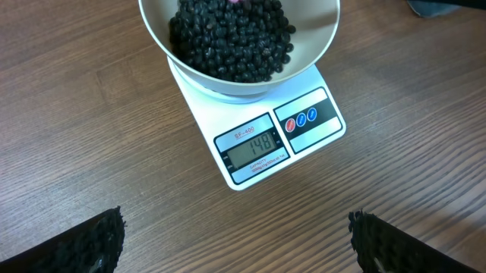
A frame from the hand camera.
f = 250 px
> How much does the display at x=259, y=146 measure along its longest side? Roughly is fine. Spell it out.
Fifty-one millimetres.
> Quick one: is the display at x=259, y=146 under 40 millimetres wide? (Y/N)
Y.
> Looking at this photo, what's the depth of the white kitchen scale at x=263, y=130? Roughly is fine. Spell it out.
Two hundred sixty-eight millimetres.
